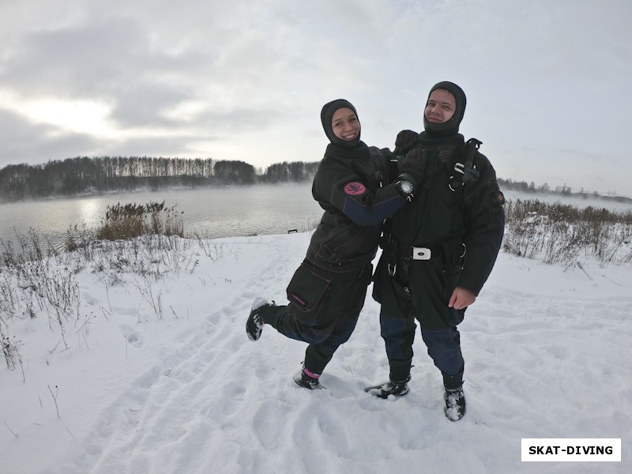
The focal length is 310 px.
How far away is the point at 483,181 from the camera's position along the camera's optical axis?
78.7 inches

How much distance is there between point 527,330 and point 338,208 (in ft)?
9.72

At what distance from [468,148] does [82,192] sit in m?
68.2

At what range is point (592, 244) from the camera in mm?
7879

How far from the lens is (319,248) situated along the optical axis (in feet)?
7.58

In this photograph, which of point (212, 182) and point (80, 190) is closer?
point (80, 190)

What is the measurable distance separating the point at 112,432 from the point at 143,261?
5443 mm

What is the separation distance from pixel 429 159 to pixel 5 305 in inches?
220

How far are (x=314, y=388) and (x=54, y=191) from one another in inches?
2752

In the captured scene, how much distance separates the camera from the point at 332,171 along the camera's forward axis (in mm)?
2139

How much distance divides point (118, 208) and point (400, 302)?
1134 cm

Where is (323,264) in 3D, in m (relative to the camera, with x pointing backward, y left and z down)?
(-2.30, -0.05, 0.20)

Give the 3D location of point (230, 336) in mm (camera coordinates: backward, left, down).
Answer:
(-3607, 982, 1135)

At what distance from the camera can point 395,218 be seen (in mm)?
2246

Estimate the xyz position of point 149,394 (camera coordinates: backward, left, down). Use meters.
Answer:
(-2.58, 1.36, 1.29)

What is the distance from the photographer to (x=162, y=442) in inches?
82.1

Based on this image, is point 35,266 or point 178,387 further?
point 35,266

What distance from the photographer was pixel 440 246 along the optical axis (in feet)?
6.92

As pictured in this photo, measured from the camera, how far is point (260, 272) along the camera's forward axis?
6512mm

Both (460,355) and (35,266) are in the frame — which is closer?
(460,355)

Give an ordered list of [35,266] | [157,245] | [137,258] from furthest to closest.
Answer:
[157,245] → [137,258] → [35,266]

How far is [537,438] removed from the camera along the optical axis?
207 centimetres

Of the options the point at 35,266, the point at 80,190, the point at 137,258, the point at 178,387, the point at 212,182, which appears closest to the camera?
the point at 178,387
